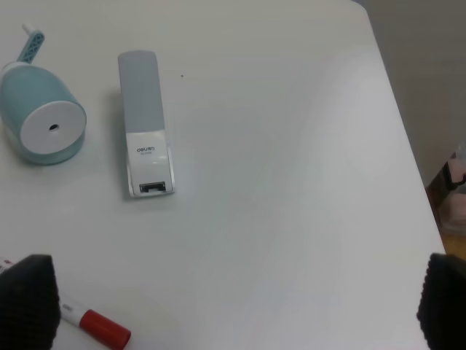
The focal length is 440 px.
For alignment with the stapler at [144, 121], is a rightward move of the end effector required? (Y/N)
N
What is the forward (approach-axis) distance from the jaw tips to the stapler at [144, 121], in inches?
11 in
